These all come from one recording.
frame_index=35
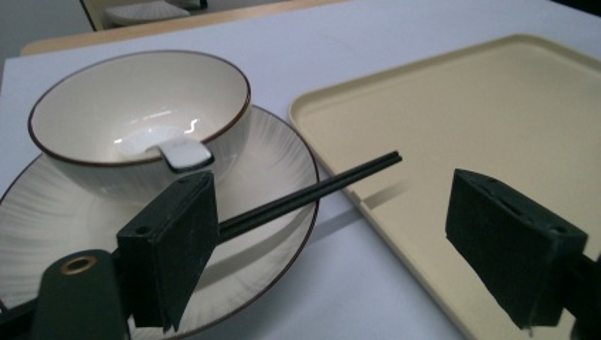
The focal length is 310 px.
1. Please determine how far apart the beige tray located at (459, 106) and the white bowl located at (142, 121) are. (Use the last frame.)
Around 28.3 cm
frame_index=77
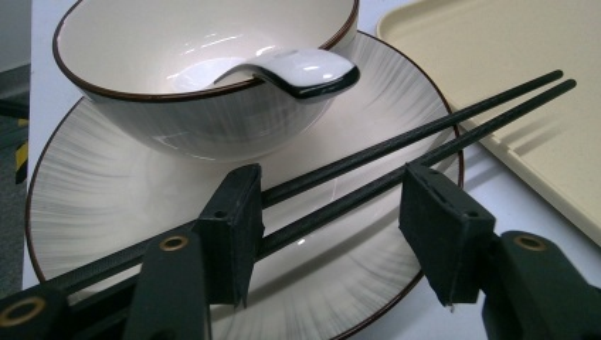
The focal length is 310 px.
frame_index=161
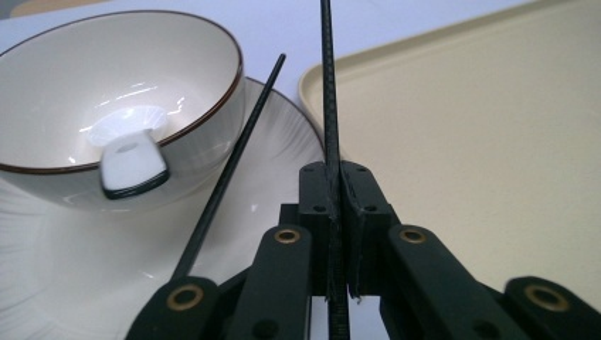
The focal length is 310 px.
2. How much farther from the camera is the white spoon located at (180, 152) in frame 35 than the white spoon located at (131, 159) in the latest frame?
3.7 cm
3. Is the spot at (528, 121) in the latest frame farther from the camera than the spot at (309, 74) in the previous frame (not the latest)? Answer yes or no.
Yes
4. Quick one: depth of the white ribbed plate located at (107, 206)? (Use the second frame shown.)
Around 14.2 cm
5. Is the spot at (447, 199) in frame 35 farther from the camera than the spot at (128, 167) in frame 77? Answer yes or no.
Yes
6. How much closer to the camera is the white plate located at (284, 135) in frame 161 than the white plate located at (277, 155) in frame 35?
4.1 cm
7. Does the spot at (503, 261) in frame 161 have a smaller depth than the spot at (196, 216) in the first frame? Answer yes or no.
No
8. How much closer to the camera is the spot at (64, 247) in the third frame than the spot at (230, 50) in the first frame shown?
21.0 cm
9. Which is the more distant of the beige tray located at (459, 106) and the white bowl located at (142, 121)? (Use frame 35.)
The beige tray
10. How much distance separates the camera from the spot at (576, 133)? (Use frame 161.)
Around 21.0 cm
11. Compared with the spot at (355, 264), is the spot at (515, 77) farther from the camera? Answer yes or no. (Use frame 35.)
Yes
